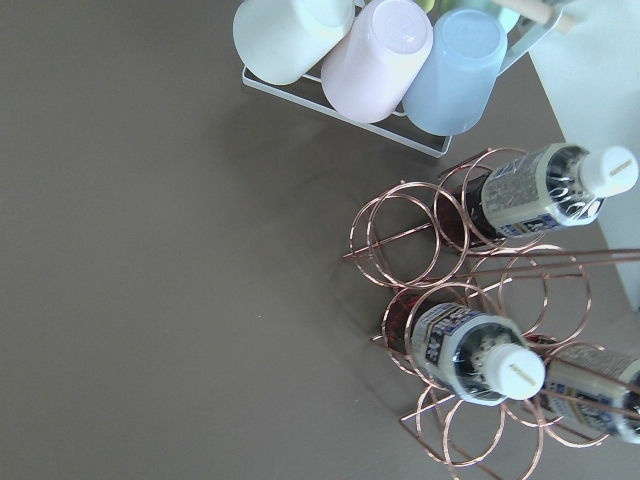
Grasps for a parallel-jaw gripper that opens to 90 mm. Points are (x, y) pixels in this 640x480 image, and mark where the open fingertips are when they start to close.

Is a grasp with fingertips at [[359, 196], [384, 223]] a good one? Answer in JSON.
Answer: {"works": true}

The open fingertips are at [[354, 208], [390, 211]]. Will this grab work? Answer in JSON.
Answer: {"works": false, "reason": "slips"}

